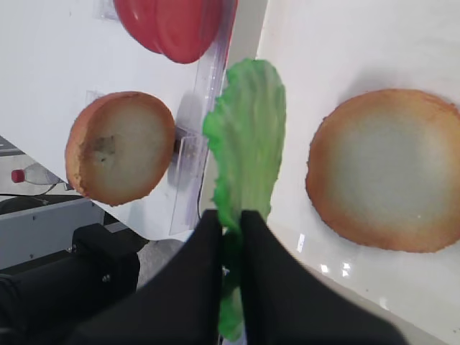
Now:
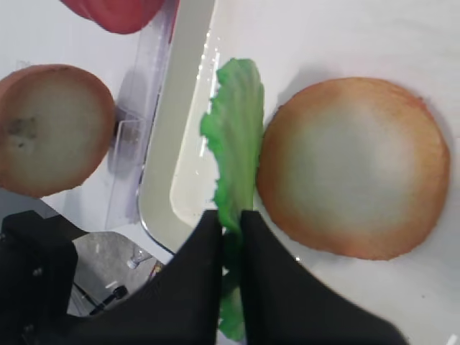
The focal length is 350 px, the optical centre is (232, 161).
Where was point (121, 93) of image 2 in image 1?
[179, 114]
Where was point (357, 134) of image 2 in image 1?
[396, 138]
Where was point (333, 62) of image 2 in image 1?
[371, 77]
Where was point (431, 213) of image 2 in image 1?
out of view
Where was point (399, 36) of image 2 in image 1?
[430, 50]
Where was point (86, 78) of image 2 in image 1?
[153, 103]
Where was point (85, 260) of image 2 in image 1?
hidden
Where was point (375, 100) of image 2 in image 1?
[411, 107]
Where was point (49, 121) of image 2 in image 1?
[125, 139]
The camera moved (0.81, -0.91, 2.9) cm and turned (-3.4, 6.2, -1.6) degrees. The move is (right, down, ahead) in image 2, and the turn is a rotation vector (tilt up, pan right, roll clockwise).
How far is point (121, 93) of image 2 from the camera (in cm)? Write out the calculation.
In image 1: (179, 114)
Lens distortion: small
Corrected for the turn = (179, 114) rotated by (3.4, -6.2, 1.6) degrees = (140, 89)
Disparity in x = 140 - 121 = 19 px
Pixels from centre = 140 - 232 = -92 px
Depth = (focal length × move right - pixels from centre × move ahead) / disparity = (350 × 0.81 - (-92) × 2.9) / 19 = (283.5 - (-266.8)) / 19 = 550.3 / 19 = 29.0 cm
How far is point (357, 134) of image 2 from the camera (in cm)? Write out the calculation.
In image 1: (396, 138)
Lens distortion: small
Corrected for the turn = (396, 138) rotated by (3.4, -6.2, 1.6) degrees = (353, 122)
Disparity in y = 122 - 134 = -12 px
Pixels from centre = 122 - 161 = -39 px
Depth = (focal length × move down - pixels from centre × move ahead) / disparity = (350 × (-0.91) - (-39) × 2.9) / (-12) = (-318.5 - (-113.1)) / (-12) = -205.4 / (-12) = 17.1 cm
